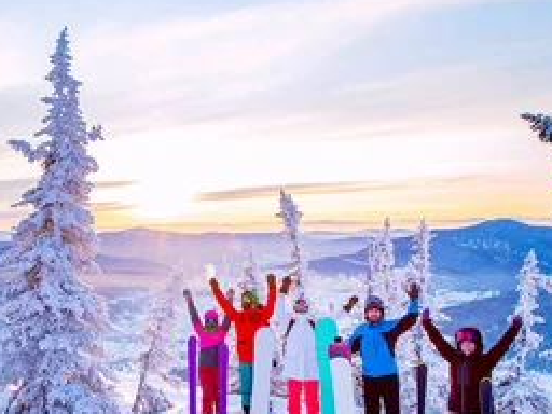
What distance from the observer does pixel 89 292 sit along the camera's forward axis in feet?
51.9

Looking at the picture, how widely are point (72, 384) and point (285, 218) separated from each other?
1322 centimetres

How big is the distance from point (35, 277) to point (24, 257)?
0.75 m

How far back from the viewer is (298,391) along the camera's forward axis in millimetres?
11339

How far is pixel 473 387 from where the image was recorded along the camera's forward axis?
944 centimetres

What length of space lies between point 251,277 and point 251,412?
1793cm

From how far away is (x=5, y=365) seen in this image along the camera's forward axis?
15.0 m

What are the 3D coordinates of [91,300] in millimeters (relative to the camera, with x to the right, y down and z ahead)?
(-5258, 2633, 15570)

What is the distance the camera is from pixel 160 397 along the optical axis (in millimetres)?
26965

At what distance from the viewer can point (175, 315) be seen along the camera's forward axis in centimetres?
2800

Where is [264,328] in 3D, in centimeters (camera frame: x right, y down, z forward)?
(-39, 247, 1215)

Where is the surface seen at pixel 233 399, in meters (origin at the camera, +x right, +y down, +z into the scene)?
(-2.25, 8.79, 27.04)

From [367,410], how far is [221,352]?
10.4 feet

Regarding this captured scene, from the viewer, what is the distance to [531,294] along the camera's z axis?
29.3 metres

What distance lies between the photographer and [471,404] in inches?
372

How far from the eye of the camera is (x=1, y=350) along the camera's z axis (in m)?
14.9
